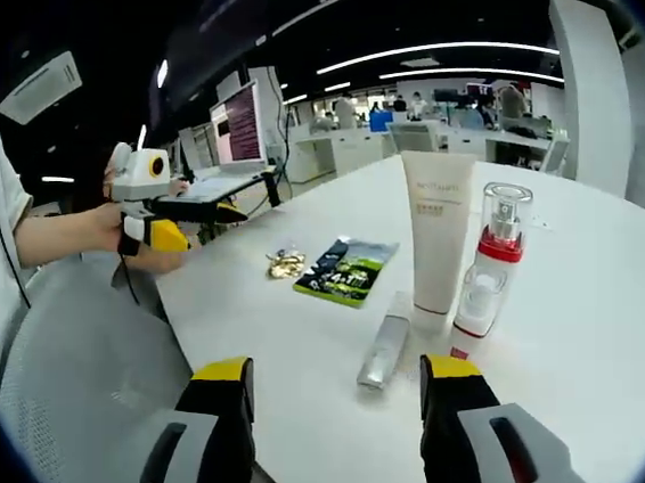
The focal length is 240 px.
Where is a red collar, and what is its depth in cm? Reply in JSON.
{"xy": [495, 258], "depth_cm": 15.1}
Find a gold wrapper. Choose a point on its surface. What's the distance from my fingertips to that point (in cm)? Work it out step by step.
Where the fingertips would meet: pixel (356, 351), depth ≈ 12.8 cm
Gold wrapper: pixel (282, 263), depth ≈ 42.5 cm
Forward = object depth - fingertip depth = 42.5 - 12.8 = 29.7 cm
Right of the fingertips ≈ -10.8 cm
Down from the fingertips ≈ -3.6 cm
Distance = sqrt(forward^2 + right^2 + down^2) = sqrt(29.7^2 + (-10.8)^2 + (-3.6)^2) = 31.8 cm
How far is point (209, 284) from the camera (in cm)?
41.4
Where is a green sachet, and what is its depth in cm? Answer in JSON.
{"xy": [343, 270], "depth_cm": 37.6}
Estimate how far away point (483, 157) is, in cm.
187.2
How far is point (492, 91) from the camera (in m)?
3.267
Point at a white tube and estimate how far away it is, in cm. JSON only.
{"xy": [437, 235], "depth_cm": 19.1}
